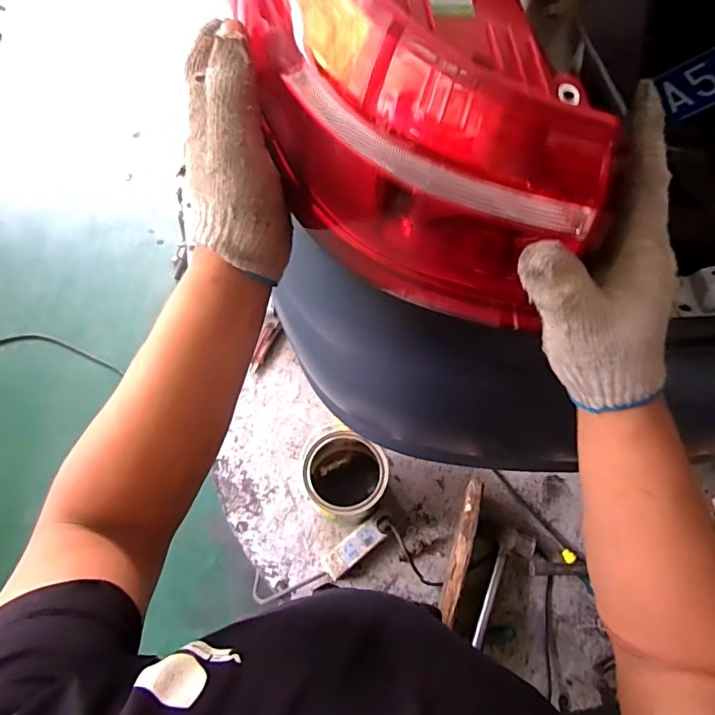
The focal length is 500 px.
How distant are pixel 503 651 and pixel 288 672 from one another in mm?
811

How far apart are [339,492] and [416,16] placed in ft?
3.000

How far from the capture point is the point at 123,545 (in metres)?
0.362

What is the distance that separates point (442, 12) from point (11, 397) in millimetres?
2045

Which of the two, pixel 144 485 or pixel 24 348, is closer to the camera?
pixel 144 485

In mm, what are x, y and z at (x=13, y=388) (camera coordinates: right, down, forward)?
(-1219, 113, 1816)

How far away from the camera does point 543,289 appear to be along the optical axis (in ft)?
0.856

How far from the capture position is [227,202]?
0.311 m

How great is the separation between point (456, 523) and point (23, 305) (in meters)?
1.718

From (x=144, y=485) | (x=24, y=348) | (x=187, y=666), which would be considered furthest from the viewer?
(x=24, y=348)

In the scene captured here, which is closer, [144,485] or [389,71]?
[389,71]

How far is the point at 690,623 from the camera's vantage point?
0.321 metres

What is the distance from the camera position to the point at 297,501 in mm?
1049

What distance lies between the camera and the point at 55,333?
1.906m

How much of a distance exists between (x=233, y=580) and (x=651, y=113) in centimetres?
154.7

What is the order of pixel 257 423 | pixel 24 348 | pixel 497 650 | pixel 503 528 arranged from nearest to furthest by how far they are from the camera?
pixel 497 650 < pixel 503 528 < pixel 257 423 < pixel 24 348

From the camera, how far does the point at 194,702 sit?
0.246 m

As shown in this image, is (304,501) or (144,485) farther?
(304,501)

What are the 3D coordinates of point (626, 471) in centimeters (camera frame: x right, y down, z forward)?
(17.7, 7.5, 32.1)

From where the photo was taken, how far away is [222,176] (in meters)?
0.305

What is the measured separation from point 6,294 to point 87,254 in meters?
0.307

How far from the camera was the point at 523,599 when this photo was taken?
37.79 inches

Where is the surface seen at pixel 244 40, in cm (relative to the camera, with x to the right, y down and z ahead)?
(-6.0, -16.9, 28.2)
